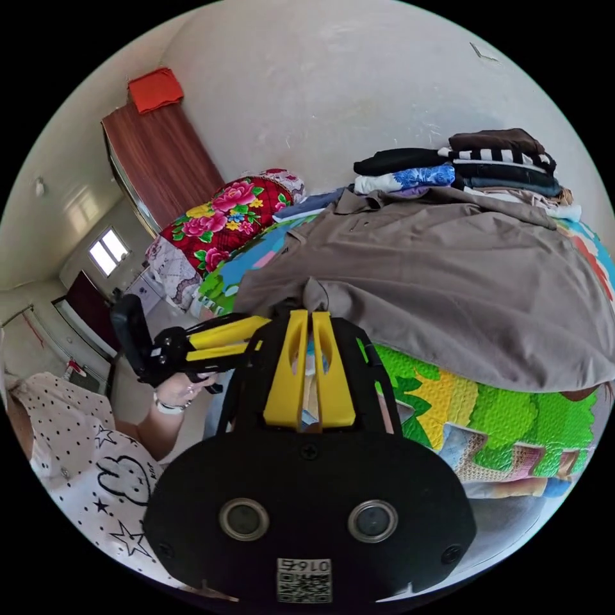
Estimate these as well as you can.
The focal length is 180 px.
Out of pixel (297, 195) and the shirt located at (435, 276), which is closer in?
The shirt located at (435, 276)
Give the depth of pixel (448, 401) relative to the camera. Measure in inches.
~6.6 inches
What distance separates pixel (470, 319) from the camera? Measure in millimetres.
~202 millimetres
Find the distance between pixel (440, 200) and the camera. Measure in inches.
~18.0 inches
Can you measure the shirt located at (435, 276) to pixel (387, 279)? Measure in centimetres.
~9.9 centimetres
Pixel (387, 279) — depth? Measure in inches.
~13.4 inches
